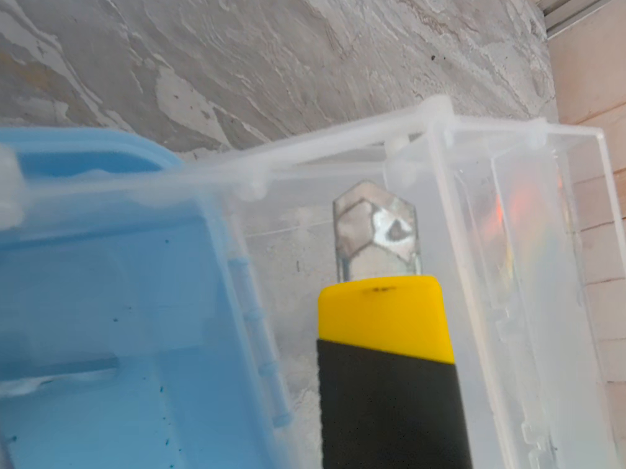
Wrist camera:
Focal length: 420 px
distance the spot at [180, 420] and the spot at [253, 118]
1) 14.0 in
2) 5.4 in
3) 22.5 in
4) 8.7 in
2
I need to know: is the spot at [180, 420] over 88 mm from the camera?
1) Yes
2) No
1
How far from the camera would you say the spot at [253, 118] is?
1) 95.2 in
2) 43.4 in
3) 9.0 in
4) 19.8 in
3
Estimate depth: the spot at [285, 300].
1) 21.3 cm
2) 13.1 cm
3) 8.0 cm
1
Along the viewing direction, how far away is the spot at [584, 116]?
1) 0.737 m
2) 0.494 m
2
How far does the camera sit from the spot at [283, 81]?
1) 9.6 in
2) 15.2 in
1
